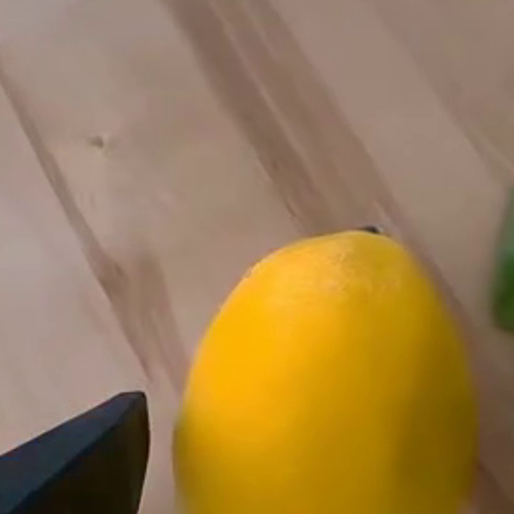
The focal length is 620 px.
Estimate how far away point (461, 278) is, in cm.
13.8
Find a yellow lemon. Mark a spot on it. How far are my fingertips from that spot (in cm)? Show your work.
Where the fingertips would meet: at (343, 431), depth ≈ 11.0 cm
Yellow lemon: at (320, 431), depth ≈ 8.5 cm
Ahead = object depth − fingertip depth = 8.5 − 11.0 = -2.5 cm
Right of the fingertips ≈ -0.5 cm
Down from the fingertips ≈ -0.4 cm
Distance = √(ahead² + right² + down²) = √((-2.5)² + (-0.5)² + (-0.4)²) = 2.6 cm
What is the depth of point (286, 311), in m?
0.090
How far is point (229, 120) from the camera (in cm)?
15.0
